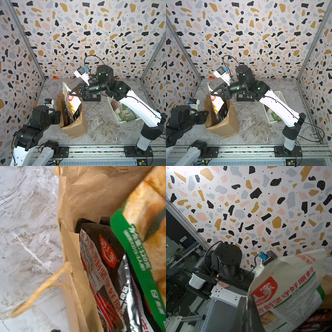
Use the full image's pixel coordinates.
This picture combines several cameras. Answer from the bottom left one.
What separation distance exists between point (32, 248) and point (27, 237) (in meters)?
0.034

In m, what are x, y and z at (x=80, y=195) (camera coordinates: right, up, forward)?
(-0.002, 0.057, 0.160)

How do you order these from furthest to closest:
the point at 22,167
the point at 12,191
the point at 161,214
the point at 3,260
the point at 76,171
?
the point at 22,167, the point at 12,191, the point at 3,260, the point at 76,171, the point at 161,214

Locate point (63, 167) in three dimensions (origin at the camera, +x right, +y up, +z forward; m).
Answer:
(-0.017, 0.066, 0.124)

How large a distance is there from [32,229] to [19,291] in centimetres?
15.9

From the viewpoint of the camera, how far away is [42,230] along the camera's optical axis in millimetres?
397

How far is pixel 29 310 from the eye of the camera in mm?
313

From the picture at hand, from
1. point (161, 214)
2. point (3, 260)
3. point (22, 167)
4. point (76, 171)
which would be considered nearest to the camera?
point (161, 214)

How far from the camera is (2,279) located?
0.331m

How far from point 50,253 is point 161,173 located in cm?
32.5

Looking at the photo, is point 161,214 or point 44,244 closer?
point 161,214

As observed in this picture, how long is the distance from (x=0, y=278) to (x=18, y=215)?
17.3 cm

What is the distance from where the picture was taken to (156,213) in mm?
91

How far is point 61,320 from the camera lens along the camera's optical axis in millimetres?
316

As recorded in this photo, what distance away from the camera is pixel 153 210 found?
92 mm

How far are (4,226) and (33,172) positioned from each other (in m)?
0.205

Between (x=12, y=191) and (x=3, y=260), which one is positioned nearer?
(x=3, y=260)

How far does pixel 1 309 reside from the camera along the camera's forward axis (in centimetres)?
30.7

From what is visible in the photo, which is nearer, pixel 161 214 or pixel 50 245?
pixel 161 214

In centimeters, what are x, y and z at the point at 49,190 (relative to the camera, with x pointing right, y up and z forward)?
(-10.6, 17.5, 45.7)

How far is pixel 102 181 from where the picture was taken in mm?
152

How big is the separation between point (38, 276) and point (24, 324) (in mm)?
104

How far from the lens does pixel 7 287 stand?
326mm
